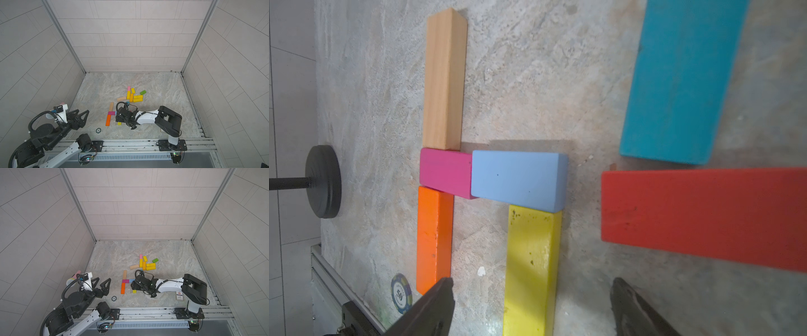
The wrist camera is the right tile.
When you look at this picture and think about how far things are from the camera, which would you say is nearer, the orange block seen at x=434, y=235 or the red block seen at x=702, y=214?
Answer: red block
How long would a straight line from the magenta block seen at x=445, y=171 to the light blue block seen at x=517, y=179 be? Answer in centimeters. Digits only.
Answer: 6.5
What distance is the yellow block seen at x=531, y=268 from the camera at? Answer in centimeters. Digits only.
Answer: 10.6
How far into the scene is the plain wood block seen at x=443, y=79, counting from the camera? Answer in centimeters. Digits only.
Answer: 13.6
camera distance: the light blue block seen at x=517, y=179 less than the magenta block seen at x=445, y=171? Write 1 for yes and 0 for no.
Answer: 1
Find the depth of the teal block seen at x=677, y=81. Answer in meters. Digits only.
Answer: 0.070
